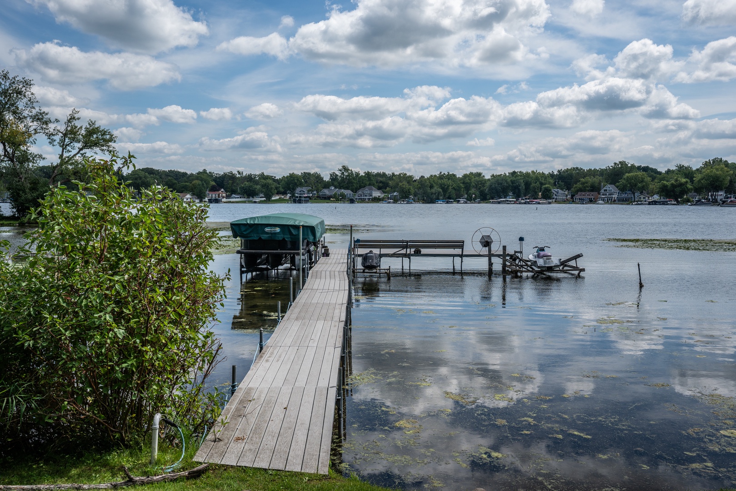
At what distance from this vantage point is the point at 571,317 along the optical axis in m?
17.4

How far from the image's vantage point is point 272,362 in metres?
9.41

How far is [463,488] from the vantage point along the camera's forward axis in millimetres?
6797

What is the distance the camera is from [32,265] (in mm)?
5754

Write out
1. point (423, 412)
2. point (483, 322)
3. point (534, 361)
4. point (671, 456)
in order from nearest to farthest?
point (671, 456) < point (423, 412) < point (534, 361) < point (483, 322)

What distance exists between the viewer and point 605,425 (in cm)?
881

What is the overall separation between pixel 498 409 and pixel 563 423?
3.67 ft

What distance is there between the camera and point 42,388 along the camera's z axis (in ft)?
18.8

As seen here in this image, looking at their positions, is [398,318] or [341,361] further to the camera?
[398,318]

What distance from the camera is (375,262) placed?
2773cm

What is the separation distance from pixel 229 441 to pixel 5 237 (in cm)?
4362

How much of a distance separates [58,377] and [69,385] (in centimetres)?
16

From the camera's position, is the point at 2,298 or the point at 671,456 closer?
the point at 2,298

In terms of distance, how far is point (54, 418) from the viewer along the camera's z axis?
5.84 metres

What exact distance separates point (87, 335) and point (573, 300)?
18.8 metres

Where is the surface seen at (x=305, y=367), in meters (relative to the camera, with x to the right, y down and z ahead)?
(-1.13, 2.19, 9.17)

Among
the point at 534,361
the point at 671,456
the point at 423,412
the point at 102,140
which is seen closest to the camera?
the point at 671,456

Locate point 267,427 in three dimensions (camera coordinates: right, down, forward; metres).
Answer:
(-1.33, 2.42, 6.82)

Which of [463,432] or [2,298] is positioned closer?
[2,298]

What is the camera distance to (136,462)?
582 centimetres

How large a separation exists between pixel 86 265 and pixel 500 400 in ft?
24.8

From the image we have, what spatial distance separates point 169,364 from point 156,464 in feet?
3.61

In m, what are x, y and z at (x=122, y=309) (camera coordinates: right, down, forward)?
(-2.79, 0.73, 5.80)
